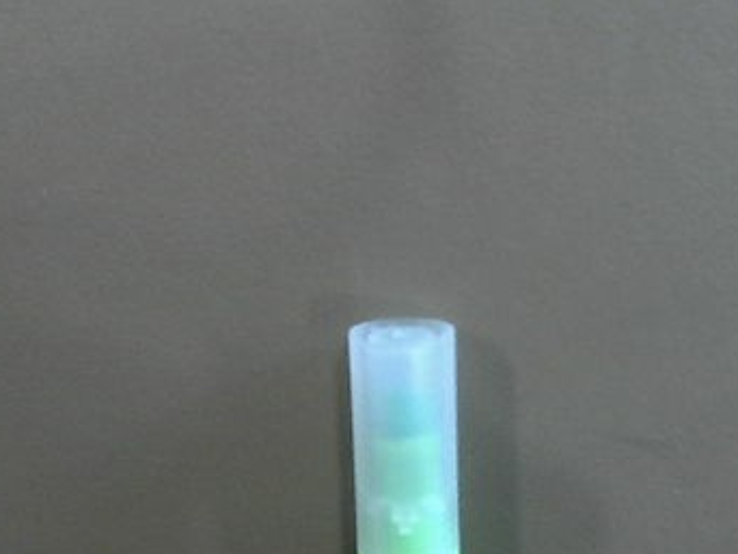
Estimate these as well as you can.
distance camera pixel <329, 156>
148 mm or so.
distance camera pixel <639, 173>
145 mm or so.
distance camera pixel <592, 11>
142 mm or so.
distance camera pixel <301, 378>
154 mm or so.
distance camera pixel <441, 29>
144 mm or so.
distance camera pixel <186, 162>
149 mm or so.
